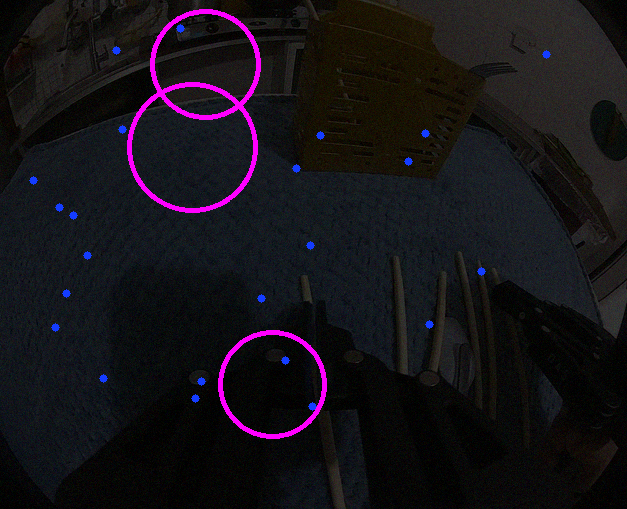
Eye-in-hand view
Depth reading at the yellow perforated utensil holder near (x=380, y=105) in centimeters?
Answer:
16 centimetres
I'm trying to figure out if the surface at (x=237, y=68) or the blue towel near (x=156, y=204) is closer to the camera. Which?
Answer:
the blue towel near (x=156, y=204)
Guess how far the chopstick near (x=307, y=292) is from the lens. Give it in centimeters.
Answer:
14 centimetres
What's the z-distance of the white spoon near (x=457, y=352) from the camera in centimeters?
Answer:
13 centimetres
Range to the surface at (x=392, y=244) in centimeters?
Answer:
18 centimetres
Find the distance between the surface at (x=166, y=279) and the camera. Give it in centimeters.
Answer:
13 centimetres
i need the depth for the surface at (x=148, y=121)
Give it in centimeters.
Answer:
23 centimetres
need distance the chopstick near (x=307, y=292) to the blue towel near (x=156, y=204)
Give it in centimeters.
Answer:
14 centimetres
